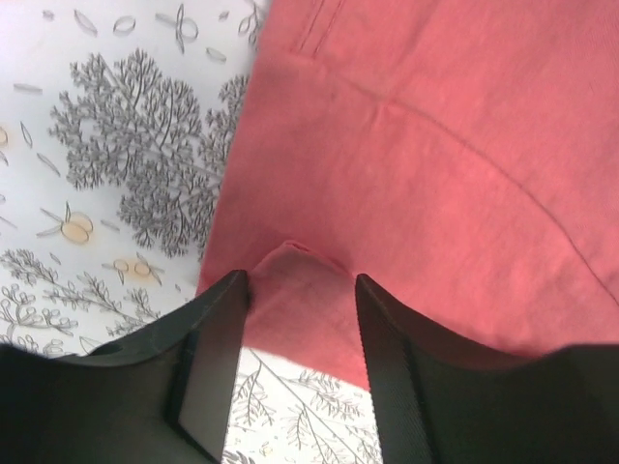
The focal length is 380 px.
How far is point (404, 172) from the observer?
13.6cm

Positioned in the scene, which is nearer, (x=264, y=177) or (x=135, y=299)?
(x=264, y=177)

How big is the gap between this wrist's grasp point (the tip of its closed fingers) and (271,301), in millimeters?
20

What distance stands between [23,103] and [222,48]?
0.073 m

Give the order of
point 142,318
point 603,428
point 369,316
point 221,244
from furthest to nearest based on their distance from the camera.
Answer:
point 142,318 → point 221,244 → point 369,316 → point 603,428

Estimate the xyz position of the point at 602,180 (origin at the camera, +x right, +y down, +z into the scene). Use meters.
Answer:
(0.111, -0.020, 0.139)

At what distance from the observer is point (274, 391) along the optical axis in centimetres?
20.1

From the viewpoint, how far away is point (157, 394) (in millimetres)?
61

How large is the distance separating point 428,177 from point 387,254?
3.5 cm

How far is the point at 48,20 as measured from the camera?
0.384 ft

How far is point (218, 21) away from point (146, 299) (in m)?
0.118

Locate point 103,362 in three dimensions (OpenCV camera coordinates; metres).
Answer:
(-0.032, 0.021, 0.061)

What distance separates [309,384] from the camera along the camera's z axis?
0.647 feet

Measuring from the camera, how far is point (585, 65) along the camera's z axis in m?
0.120

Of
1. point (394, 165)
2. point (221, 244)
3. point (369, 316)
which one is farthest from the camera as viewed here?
point (221, 244)

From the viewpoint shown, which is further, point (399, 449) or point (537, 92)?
point (537, 92)

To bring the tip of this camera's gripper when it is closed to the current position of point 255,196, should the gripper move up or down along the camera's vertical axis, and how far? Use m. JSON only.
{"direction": "up", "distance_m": 0.033}

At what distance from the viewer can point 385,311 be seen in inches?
3.96

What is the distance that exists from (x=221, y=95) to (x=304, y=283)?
0.260 ft

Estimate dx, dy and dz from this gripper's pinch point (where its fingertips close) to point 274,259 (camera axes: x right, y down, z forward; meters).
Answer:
(-0.010, -0.008, 0.004)

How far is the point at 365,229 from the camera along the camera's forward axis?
5.82 inches

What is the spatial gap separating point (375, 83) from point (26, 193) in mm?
138

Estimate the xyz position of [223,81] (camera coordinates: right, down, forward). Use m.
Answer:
(-0.026, -0.051, 0.125)

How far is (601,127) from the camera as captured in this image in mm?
130

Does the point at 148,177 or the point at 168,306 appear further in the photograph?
the point at 168,306

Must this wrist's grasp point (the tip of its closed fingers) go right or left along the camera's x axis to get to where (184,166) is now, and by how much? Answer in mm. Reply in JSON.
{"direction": "left", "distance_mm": 42}

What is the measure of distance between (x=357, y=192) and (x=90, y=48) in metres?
0.101
